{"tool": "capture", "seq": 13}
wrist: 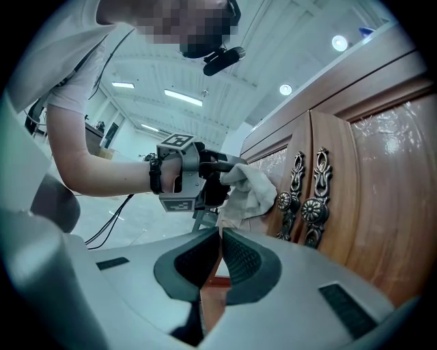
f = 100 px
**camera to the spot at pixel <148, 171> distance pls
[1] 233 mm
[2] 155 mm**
2

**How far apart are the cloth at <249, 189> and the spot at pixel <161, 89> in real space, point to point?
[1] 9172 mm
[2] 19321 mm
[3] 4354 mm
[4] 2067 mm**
3

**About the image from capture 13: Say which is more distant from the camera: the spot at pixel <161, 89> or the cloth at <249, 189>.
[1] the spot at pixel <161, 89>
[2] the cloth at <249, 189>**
1

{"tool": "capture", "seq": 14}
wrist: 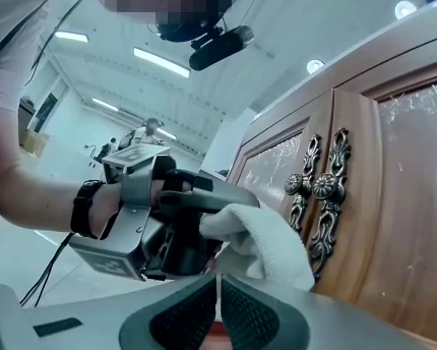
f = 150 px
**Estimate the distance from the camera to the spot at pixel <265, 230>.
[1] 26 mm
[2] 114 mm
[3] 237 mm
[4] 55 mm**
2

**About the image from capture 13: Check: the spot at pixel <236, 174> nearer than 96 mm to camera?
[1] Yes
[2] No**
2

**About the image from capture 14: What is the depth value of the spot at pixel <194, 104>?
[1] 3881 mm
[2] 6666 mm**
1

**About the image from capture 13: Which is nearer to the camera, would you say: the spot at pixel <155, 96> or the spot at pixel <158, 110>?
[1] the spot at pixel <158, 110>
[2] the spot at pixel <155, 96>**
2

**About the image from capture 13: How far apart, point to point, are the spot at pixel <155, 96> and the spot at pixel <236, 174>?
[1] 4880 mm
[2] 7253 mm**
1

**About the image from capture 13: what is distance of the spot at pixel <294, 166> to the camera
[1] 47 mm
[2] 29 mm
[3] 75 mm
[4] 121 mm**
4

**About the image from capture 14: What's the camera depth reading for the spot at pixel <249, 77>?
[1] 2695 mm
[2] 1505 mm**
1

